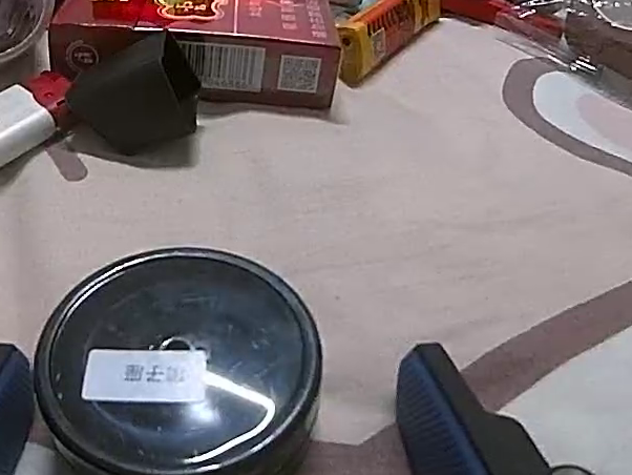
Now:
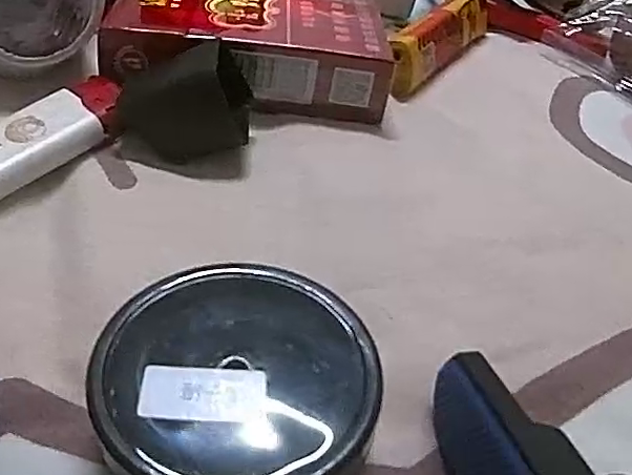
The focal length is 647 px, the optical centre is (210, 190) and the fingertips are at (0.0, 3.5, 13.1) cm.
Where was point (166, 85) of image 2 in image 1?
[115, 78]
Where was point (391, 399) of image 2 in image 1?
[338, 379]
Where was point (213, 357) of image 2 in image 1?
[156, 339]
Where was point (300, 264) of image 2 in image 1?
[247, 248]
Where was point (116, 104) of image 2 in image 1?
[66, 98]
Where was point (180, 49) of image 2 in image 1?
[128, 42]
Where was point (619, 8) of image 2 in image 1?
out of view
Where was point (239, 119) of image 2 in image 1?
[188, 109]
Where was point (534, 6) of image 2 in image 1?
out of view
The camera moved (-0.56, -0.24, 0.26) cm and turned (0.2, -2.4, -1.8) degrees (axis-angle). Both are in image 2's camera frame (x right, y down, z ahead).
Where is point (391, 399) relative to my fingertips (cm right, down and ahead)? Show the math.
Match in image 1: (338, 379)
Lens distortion: too large to triangulate
Estimated depth ≈ 11.3 cm
Right of the camera ≈ 3.4 cm
Down from the camera ≈ 3.9 cm
Offset = (right, down, depth) - fingertips = (3.4, 3.9, 11.3) - (0.0, 3.5, 13.1) = (3.4, 0.4, -1.8) cm
Would closing now pinch that exact spot? maybe
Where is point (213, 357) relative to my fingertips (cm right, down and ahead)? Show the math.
Match in image 1: (156, 339)
Lens distortion: small
Corrected for the turn = (156, 339) rotated by (-0.2, 2.4, 1.8) degrees = (178, 340)
Parallax in x = 178 - 213 = -35 px
Pixels from centre = 178 - 210 = -32 px
Depth = (focal length · move right - pixels from centre · move ahead) / parallax = (647 · (-0.56) - (-32) · 0.26) / (-35) = (-362.32 - (-8.32)) / (-35) = -354 / (-35) = 10.1 cm
Right of the camera = (x - centre x) · depth / focal length = (213 - 210) · 10.1 / 647 = 0.0 cm
Down from the camera = (y - centre y) · depth / focal length = (357 - 190) · 10.1 / 647 = 2.6 cm
Offset = (right, down, depth) - fingertips = (0.0, 2.6, 10.1) - (0.0, 3.5, 13.1) = (0.0, -0.9, -3.0) cm
Would closing now pinch that exact spot? maybe
